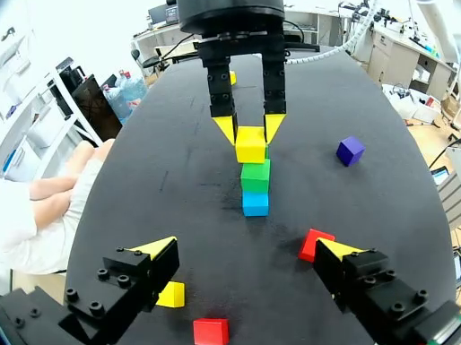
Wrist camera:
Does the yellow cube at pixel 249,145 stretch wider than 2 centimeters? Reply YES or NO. YES
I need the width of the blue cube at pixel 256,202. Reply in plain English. Around 3.0 centimeters across.
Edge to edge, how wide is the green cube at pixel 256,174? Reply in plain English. Looks like 3.0 centimeters.
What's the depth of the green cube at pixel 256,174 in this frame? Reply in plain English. 20.4 centimeters from the camera.
